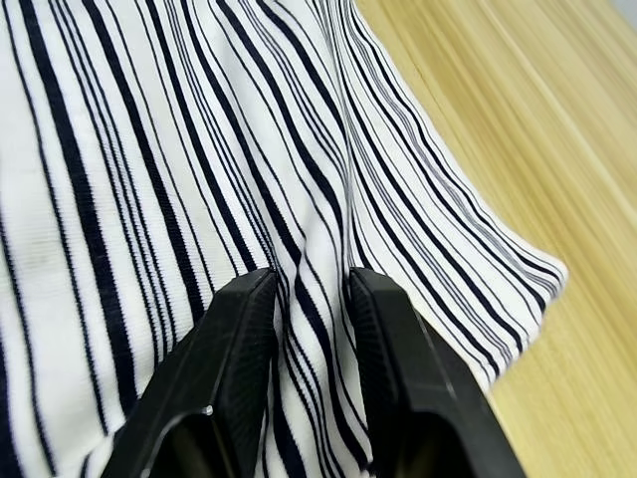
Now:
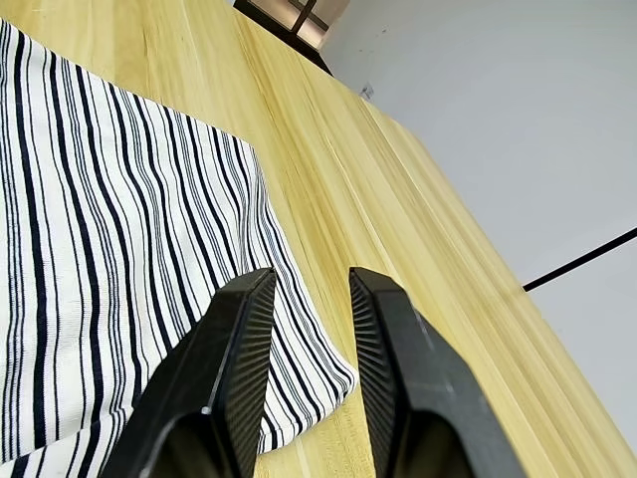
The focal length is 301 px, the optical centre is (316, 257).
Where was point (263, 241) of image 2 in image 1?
[359, 65]
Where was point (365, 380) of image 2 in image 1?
on the gripper
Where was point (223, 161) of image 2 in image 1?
out of view
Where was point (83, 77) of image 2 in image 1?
out of view
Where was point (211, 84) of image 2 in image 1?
out of view
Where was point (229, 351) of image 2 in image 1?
on the gripper
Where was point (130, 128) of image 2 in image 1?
out of view
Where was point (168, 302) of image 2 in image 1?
[224, 171]
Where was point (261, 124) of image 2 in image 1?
out of view
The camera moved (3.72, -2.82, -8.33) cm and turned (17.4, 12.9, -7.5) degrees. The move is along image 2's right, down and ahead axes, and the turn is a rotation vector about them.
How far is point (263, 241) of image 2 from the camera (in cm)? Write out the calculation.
In image 1: (359, 65)
Lens distortion: small
Corrected for the turn = (359, 65) rotated by (-17.4, -12.9, 7.5) degrees = (305, 179)
Parallax in y = 179 − 241 = -62 px
Pixels from centre = 179 − 257 = -78 px
Depth = (focal length × move down − pixels from centre × move ahead) / parallax = (301 × (-2.82) − (-78) × (-8.33)) / (-62) = (-848.82 − 649.74) / (-62) = -1498.56 / (-62) = 24.2 cm
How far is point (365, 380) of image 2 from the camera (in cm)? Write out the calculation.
In image 1: it moves with the camera, so can't triangulate
Estimated depth ≈ 7.7 cm
